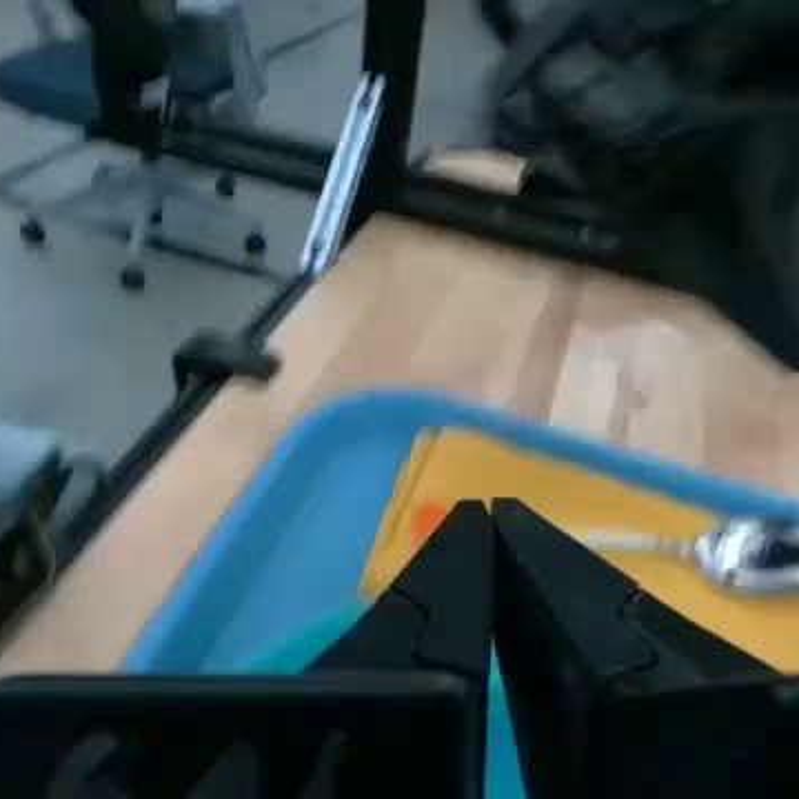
Query: Must the end effector translate rightward to align with the yellow napkin seen at [591, 500]? Yes or no?
Result: yes
Query: what move, relative to the hand itself, reaches the spoon seen at [766, 551]
Measure in centimetres.
Result: right 15.9 cm, down 13.1 cm, forward 20.0 cm
Query: Give me the range from the camera to the yellow napkin seen at [591, 500]. Measure in centimetres.
Result: 36.9 cm
